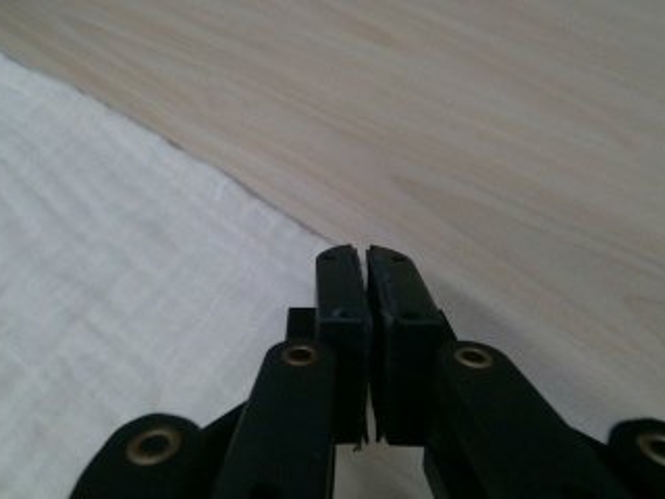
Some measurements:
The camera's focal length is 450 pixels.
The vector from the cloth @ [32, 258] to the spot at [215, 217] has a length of 6cm.
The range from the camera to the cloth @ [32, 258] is 14cm.
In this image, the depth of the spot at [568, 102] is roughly 16cm.
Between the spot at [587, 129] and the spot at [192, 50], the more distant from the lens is the spot at [192, 50].
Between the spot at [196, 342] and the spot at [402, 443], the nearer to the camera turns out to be the spot at [402, 443].
